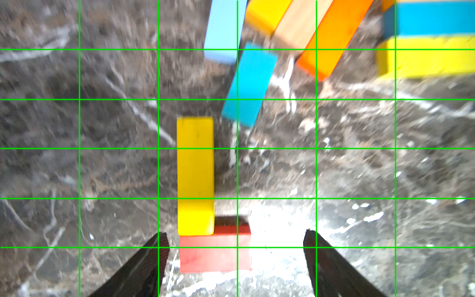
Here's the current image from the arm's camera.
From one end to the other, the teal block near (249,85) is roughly 2.4 inches.
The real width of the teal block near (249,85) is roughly 1.1 inches.
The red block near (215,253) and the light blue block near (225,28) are 6.9 inches apart.
